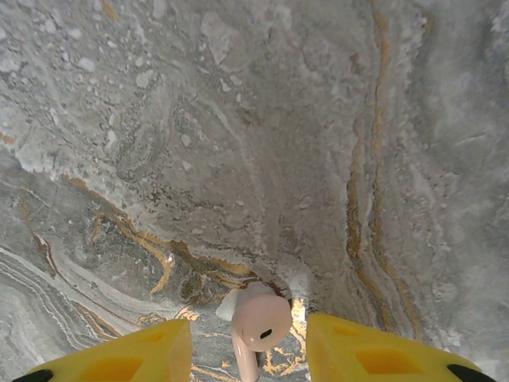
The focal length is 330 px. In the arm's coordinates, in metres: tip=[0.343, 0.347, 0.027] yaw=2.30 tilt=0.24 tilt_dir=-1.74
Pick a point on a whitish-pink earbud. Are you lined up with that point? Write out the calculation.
Whitish-pink earbud: at (261, 320)
Where the gripper would land: (248, 331)
Offset right in the picture ≈ 0.003 m
Offset up in the picture ≈ 0.004 m
Picture right, in the arm's axes = (cos(yaw), sin(yaw)) = (cos(2.30), sin(2.30)) = (-0.666, 0.746)
Picture up, in the arm's axes = (-sin(yaw), cos(yaw)) = (-0.746, -0.666)
Move = offset right × picture right + offset up × picture up = 0.003 × (-0.666, 0.746) + 0.004 × (-0.746, -0.666) = (-0.005, 0.000) m
Goal = tip + move = (0.343, 0.347) + (-0.005, 0.000) = (0.338, 0.347) m
Length of the move = √((-0.005)² + 0.000²) = 0.005 m
Lined up (within 0.02 m)? 0.005 < 0.02, so yes
